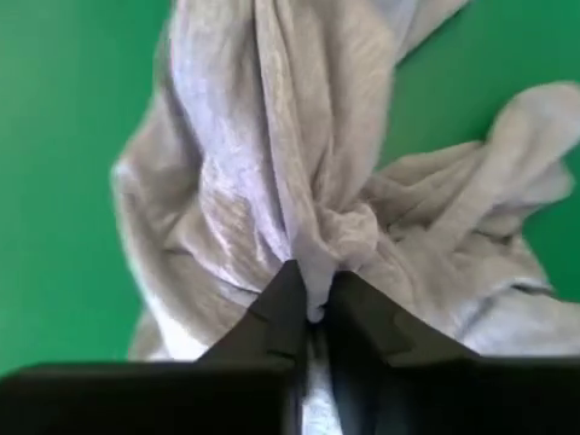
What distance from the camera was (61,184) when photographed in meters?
0.236

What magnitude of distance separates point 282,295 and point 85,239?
0.632ft

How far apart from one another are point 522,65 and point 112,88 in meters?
0.265

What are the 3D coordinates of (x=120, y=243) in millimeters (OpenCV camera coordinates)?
(-101, 15, 226)

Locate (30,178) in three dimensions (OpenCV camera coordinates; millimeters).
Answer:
(-164, -25, 236)

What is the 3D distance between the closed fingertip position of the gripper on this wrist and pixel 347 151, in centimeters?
4.6

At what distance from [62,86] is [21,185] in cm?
7.1

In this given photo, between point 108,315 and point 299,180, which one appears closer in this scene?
point 299,180

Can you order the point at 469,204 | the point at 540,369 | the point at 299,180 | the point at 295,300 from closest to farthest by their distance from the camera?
the point at 540,369 < the point at 295,300 < the point at 299,180 < the point at 469,204

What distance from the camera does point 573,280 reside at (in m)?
0.229

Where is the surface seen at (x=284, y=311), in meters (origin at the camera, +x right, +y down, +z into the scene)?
(-0.001, 0.018, 0.073)

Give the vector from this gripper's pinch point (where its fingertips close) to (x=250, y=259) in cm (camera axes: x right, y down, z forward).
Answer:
(-1.8, -0.5, 2.2)

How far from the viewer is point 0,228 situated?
22.9 cm

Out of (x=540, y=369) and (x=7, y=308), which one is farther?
(x=7, y=308)

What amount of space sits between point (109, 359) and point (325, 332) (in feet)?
0.558

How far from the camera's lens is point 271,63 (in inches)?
4.62

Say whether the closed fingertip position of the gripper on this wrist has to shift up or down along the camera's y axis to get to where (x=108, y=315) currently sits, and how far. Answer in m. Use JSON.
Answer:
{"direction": "down", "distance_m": 0.038}

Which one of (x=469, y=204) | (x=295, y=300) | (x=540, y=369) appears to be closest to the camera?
(x=540, y=369)

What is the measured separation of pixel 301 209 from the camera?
0.352ft

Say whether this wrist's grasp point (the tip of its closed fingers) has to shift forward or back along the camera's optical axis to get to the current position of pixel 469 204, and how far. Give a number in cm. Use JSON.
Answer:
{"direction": "forward", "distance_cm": 8.2}

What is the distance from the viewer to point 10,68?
0.830ft

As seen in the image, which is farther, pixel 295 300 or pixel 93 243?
pixel 93 243

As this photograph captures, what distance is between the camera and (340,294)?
8.3cm

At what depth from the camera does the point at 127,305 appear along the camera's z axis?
220mm

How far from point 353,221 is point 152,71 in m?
0.201

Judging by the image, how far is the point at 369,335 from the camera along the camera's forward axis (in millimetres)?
66

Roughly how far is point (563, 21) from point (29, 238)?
36.8 cm
